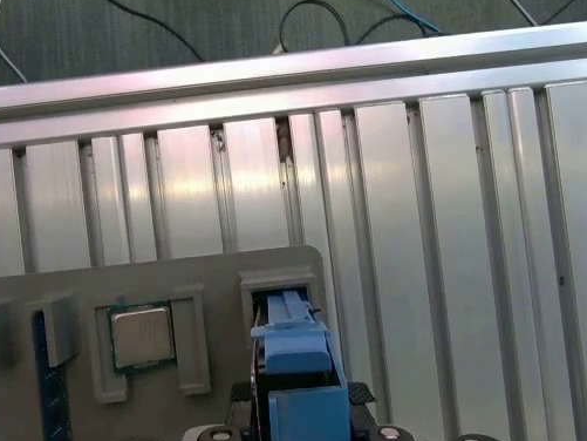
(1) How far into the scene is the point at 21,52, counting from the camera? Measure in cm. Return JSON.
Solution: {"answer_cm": 109.1}
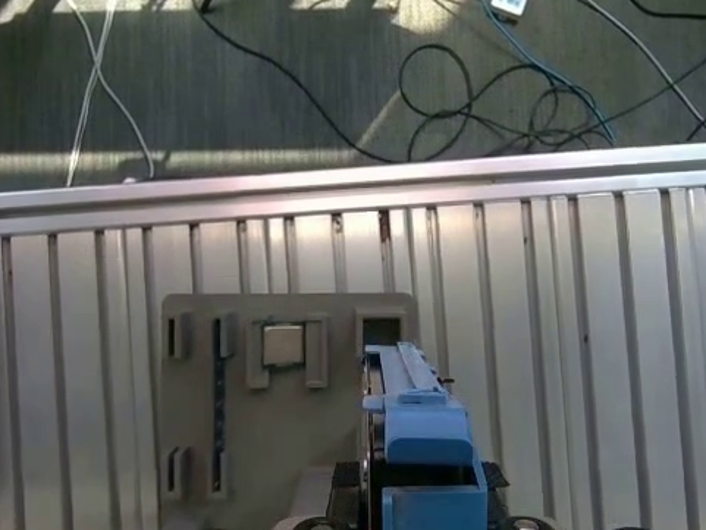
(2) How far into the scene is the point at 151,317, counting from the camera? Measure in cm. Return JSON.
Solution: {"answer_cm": 49.3}
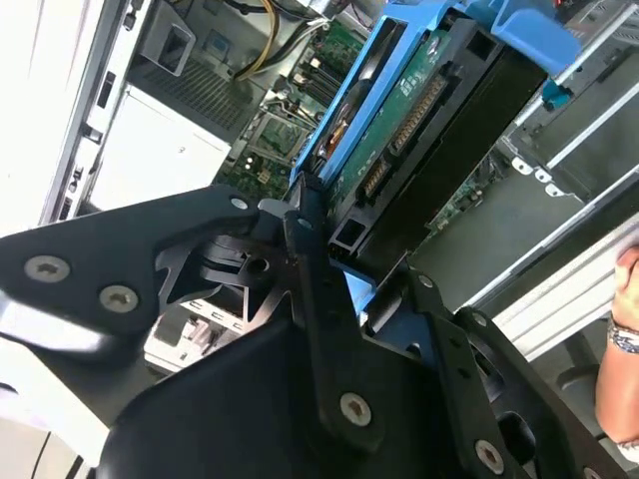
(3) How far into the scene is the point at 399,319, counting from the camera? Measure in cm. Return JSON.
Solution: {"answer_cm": 11.5}
